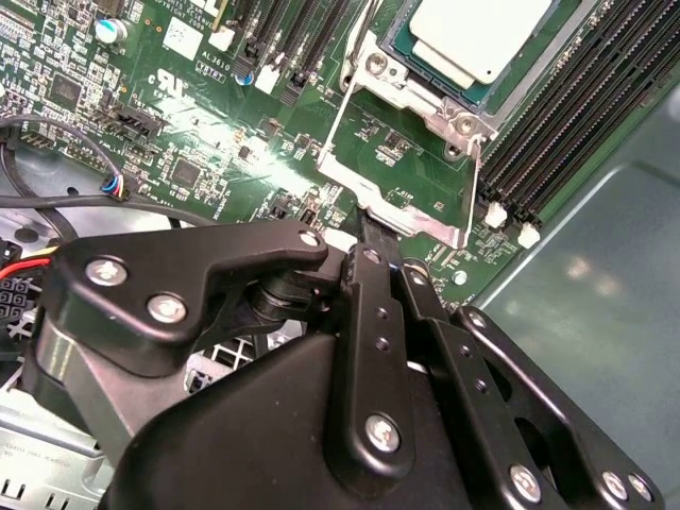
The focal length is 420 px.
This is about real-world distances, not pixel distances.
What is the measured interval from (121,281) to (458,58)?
0.150 m

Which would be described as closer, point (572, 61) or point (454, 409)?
point (454, 409)

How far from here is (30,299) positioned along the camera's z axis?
0.643 feet

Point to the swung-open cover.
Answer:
(409,213)

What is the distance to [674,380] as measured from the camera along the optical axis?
0.547 feet

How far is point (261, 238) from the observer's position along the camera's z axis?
10.7 centimetres

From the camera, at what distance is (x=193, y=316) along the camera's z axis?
7.2 cm

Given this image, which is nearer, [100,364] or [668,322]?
[100,364]

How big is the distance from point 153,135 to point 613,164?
209 millimetres

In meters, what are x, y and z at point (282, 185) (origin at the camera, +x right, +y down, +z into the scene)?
(-0.027, -0.032, 0.200)

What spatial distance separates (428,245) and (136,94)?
0.501ft

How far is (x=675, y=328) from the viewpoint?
0.484 ft

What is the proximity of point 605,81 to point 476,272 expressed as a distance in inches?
4.09

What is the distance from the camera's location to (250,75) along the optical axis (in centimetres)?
16.6

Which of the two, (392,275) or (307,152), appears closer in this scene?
(392,275)

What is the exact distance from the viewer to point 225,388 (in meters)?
0.067

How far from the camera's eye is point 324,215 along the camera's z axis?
0.208 meters

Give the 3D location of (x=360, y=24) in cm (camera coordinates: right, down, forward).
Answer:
(0.9, -9.0, 16.5)
